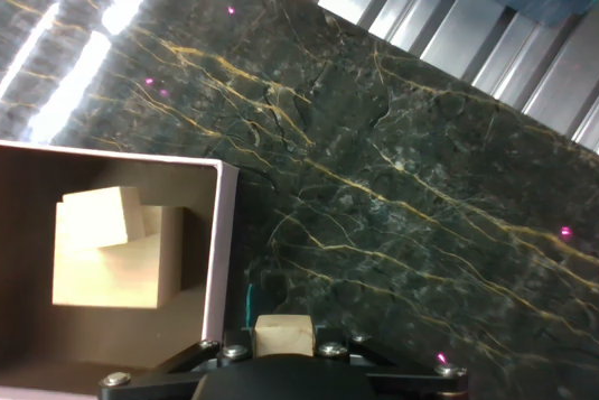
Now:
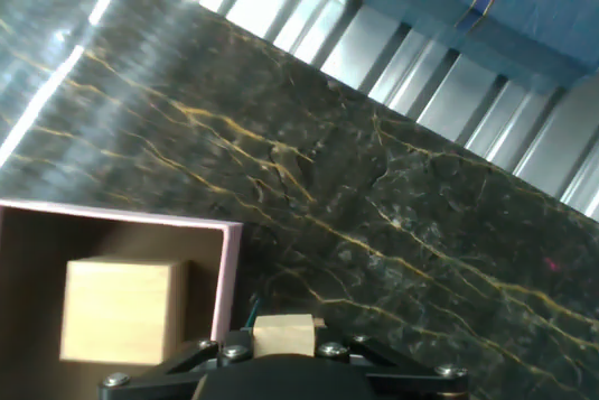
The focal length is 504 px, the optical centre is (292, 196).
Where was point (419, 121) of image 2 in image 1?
[422, 57]
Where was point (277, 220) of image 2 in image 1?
[274, 164]
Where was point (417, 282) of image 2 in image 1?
[421, 226]
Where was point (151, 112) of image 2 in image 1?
[139, 52]
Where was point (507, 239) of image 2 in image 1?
[516, 179]
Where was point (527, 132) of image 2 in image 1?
[536, 68]
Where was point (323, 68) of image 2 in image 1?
[319, 2]
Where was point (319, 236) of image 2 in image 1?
[319, 181]
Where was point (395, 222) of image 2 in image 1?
[398, 164]
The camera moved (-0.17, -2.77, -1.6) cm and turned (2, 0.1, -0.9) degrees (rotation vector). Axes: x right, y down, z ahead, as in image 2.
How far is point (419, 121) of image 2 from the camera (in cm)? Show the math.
In image 1: (422, 57)
Lens distortion: small
Corrected for the turn = (422, 57) rotated by (-2, -0.1, 0.9) degrees = (422, 78)
Shift in y = 78 - 121 = -43 px
Pixels from centre = 78 - 196 = -118 px
Depth = (focal length * move down - pixels from centre * move ahead) / shift = (504 * (-2.77) - (-118) * (-1.6)) / (-43) = (-1396.08 - 188.8) / (-43) = -1584.88 / (-43) = 36.9 cm
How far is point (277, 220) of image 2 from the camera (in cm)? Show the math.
In image 1: (274, 164)
Lens distortion: small
Corrected for the turn = (274, 164) rotated by (-2, -0.1, 0.9) degrees = (274, 181)
Shift in y = 181 - 220 = -39 px
Pixels from centre = 181 - 196 = -15 px
Depth = (focal length * move down - pixels from centre * move ahead) / shift = (504 * (-2.77) - (-15) * (-1.6)) / (-39) = (-1396.08 - 24) / (-39) = -1420.08 / (-39) = 36.4 cm
